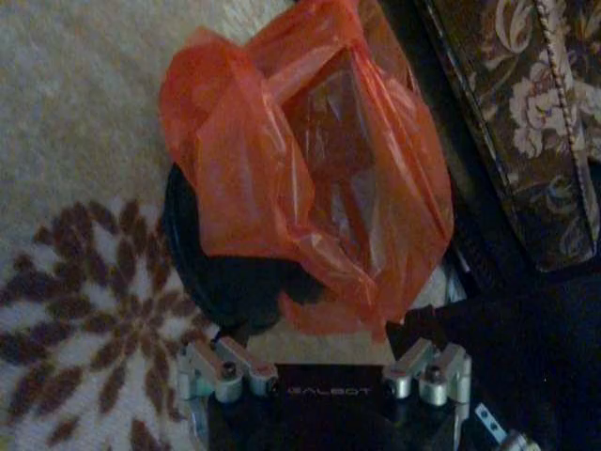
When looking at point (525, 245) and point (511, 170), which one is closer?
point (511, 170)

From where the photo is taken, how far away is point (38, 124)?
288 mm

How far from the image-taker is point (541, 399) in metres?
0.568

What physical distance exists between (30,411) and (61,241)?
0.107m

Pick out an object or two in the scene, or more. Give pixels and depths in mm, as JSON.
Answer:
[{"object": "bin", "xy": [225, 282], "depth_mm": 385}]

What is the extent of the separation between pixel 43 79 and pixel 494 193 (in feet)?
3.447

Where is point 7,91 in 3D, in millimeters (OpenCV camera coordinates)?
(-273, -95, 277)

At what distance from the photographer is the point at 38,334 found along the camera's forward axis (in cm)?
24.9

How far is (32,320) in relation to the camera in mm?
249

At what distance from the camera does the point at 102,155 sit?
1.073 feet

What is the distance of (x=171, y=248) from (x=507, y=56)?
740mm

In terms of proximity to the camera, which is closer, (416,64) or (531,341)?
(531,341)

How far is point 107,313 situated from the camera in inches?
11.41

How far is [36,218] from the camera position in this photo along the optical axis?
0.267 meters

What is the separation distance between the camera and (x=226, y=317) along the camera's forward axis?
0.376 metres

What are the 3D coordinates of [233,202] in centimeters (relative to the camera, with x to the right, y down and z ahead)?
(-5.1, -1.4, 21.3)

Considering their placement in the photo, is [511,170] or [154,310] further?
[511,170]

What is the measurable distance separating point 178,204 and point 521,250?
3.606ft
